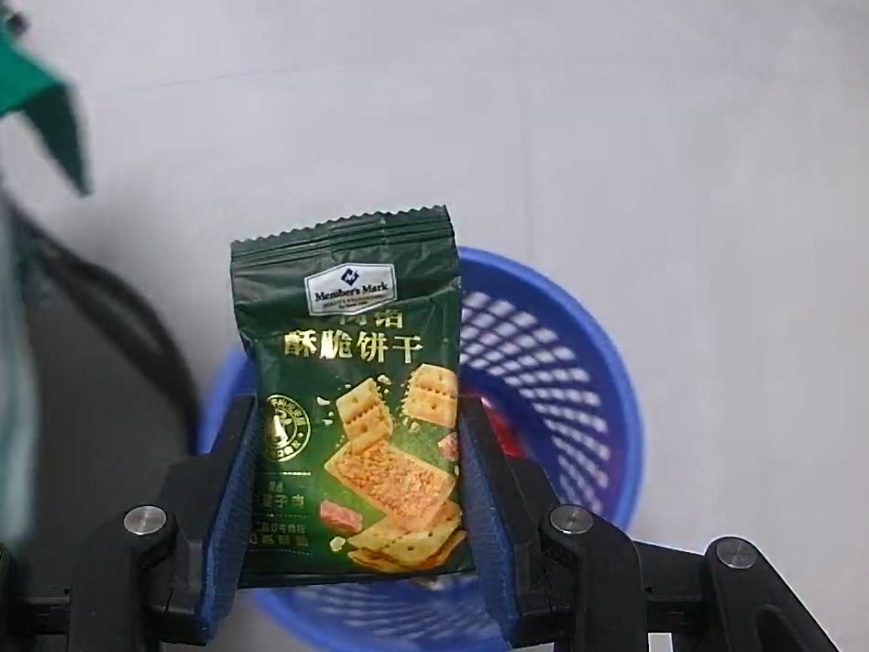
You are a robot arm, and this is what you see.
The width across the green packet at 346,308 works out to 4.1 cm.
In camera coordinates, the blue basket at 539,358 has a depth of 38.6 cm.
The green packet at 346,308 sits 12.3 cm from the camera.
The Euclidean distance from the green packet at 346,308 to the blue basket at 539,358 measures 30.1 cm.
